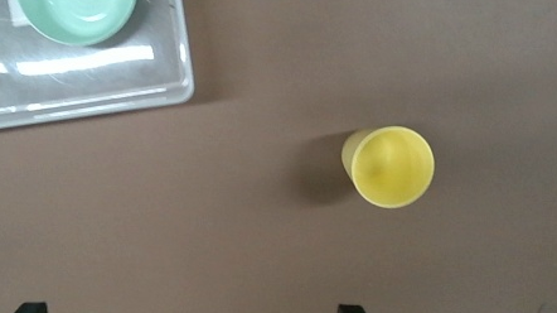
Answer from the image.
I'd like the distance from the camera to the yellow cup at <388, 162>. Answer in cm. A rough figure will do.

53 centimeters.

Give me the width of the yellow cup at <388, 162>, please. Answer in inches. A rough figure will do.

3 inches.

